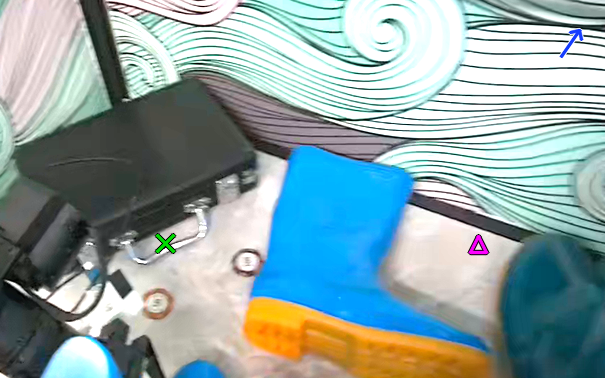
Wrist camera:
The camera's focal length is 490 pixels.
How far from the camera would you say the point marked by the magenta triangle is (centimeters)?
65.1 centimetres
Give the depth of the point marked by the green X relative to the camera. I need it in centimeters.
62.1 centimetres
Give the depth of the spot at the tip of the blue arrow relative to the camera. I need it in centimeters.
54.9 centimetres
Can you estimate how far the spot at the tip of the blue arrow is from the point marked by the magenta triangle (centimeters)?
22.9 centimetres
